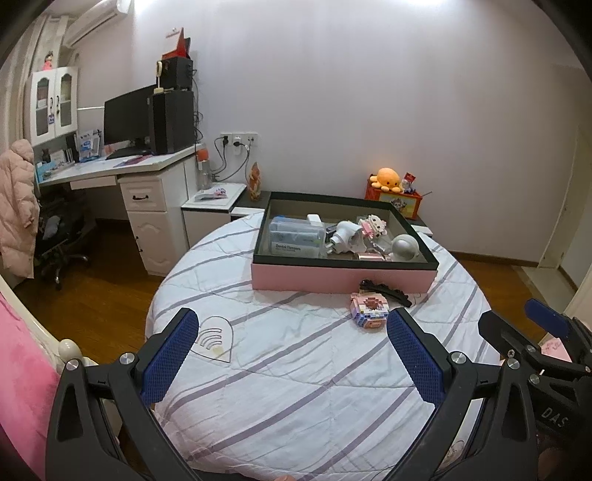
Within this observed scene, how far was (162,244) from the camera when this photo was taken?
1.16 meters

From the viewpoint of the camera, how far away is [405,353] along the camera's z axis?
0.272 ft

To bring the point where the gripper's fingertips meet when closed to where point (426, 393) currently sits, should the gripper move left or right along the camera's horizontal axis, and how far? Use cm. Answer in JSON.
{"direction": "right", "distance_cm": 5.1}

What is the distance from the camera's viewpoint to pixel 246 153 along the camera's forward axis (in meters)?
1.38

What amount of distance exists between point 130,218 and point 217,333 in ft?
3.90

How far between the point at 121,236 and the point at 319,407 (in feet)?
7.06

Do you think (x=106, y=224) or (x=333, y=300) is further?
(x=106, y=224)

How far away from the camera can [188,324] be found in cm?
9.7

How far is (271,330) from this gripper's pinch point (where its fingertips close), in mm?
149

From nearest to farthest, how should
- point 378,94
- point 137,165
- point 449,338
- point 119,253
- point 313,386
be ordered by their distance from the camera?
point 313,386 < point 449,338 < point 137,165 < point 378,94 < point 119,253

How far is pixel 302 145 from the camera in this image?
134.5cm

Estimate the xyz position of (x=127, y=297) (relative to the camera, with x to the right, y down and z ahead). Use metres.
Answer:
(-1.002, 0.333, 1.119)

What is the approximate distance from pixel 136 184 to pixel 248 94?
84.5cm

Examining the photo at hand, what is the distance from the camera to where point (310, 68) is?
106.9 centimetres

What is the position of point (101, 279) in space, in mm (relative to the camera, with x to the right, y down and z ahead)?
(-1341, 255, 1199)

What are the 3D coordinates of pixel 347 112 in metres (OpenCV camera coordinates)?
(0.355, -0.807, 1.204)

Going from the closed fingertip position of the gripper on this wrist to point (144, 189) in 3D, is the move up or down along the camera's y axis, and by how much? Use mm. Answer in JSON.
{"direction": "up", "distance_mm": 314}

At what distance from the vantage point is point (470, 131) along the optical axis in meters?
1.12

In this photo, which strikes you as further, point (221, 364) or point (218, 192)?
point (218, 192)

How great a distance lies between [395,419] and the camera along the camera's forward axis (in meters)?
0.16

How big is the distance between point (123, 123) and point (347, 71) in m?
1.53

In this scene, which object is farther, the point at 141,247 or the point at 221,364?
the point at 141,247

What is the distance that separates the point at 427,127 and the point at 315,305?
1510mm

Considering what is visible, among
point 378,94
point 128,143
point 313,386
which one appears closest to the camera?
point 313,386

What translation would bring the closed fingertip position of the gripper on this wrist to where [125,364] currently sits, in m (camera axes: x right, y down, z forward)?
(-0.059, 0.009, -0.073)

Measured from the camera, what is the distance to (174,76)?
0.88 meters

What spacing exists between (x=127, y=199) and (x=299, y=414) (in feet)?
4.22
